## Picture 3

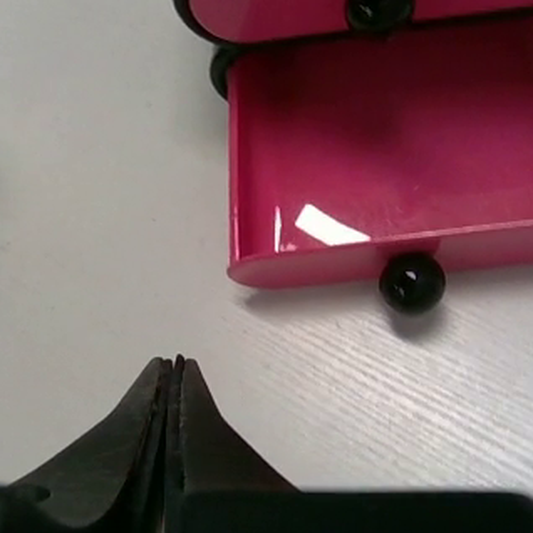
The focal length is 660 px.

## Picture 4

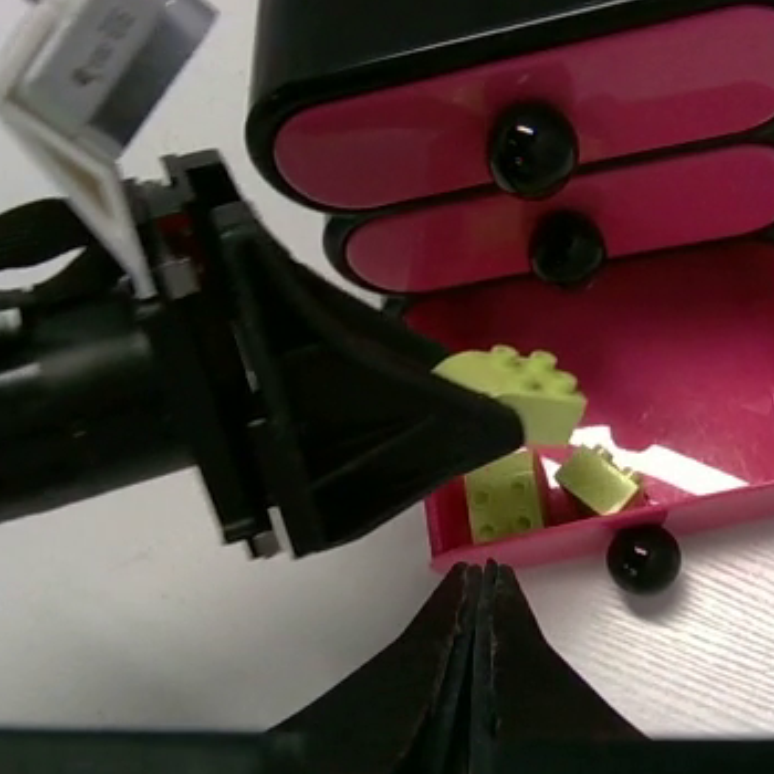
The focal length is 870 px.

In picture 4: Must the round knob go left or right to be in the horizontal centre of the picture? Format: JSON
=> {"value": "left"}
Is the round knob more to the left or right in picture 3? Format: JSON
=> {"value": "right"}
